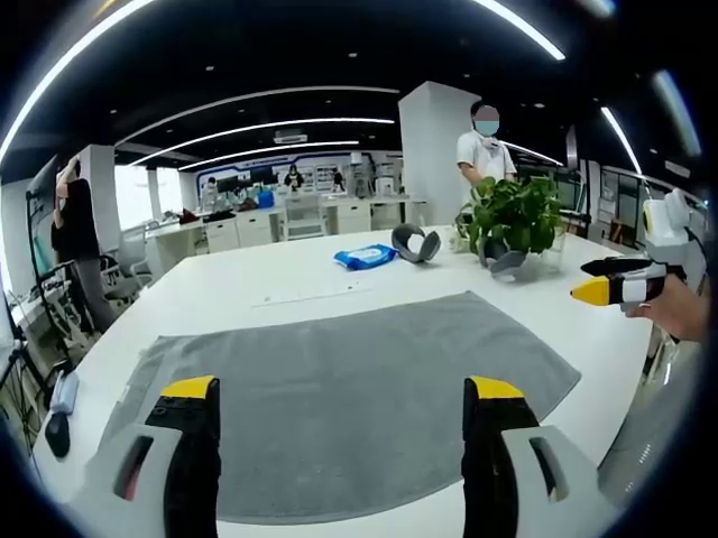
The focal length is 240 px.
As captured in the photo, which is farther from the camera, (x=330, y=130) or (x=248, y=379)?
(x=330, y=130)

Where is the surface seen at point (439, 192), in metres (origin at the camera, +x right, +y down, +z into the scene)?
(1.229, -1.111, 2.983)

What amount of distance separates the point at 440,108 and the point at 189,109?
4.06 meters

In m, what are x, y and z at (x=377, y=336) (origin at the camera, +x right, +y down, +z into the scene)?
(0.046, 0.107, 0.387)

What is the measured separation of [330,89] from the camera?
315.5 centimetres

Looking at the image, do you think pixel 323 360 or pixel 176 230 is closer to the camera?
pixel 323 360

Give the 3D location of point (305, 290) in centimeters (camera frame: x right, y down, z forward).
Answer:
(-10.8, 4.4, 57.6)

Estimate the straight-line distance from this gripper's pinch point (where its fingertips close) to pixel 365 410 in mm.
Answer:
167

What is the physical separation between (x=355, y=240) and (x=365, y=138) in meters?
5.72

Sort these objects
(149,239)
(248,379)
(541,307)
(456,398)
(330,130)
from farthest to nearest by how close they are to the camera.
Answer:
(330,130), (149,239), (541,307), (248,379), (456,398)

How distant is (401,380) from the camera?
288mm

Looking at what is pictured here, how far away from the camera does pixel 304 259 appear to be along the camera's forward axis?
80.9 centimetres

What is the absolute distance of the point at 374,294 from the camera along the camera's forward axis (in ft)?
1.75

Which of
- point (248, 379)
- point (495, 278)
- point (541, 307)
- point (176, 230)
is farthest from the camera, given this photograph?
point (176, 230)

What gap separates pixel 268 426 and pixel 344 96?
192.69 inches

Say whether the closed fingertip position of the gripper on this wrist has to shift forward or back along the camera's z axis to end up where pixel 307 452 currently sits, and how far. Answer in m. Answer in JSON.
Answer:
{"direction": "forward", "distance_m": 0.069}

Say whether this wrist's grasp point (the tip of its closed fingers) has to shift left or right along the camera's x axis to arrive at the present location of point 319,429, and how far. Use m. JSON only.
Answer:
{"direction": "left", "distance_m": 0.032}

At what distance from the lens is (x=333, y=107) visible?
4.03m

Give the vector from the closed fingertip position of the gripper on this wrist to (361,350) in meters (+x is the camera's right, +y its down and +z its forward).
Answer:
(0.021, 0.069, 0.231)

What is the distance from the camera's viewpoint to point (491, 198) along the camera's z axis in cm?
62.8

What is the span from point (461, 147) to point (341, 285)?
1.47 metres

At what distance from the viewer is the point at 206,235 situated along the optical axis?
96.42 inches

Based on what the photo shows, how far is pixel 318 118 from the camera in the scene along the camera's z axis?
14.378 feet

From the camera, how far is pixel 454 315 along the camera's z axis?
424 mm

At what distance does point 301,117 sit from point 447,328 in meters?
5.38

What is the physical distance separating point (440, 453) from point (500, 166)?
6.001 ft

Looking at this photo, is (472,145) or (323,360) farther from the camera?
(472,145)
